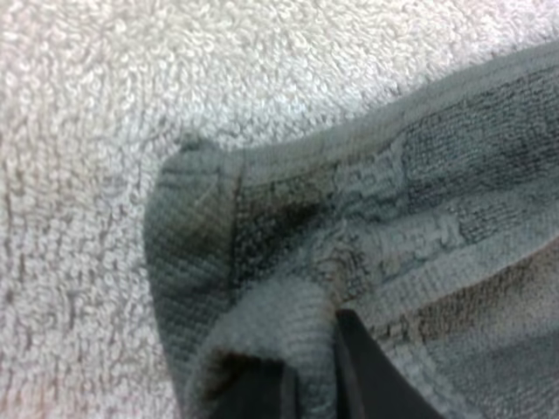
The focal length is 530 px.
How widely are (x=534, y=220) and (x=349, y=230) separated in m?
0.052

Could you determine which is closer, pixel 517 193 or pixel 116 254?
pixel 116 254

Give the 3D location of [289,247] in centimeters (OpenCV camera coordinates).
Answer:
(0.0, 0.6, 11.2)

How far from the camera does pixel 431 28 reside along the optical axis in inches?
5.60

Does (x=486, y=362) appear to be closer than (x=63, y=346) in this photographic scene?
No

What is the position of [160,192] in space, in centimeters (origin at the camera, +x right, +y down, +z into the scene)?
(-2.5, -0.5, 10.0)

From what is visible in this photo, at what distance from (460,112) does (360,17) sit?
0.110 feet

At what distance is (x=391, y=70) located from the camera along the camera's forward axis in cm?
13.8

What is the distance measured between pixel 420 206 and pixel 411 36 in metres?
0.047

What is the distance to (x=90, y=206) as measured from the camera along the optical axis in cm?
10.8

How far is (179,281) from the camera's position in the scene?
101 millimetres

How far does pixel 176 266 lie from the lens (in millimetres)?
101

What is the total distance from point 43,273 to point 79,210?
0.046ft

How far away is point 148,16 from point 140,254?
47 millimetres

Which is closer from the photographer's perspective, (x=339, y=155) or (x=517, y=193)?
(x=339, y=155)

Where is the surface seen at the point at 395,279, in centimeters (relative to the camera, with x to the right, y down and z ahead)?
(2.3, 1.3, 11.9)

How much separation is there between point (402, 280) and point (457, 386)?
1.26 inches

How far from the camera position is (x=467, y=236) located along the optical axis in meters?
0.126

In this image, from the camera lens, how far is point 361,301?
0.379ft

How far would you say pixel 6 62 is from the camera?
3.79 inches

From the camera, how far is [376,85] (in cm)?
13.8
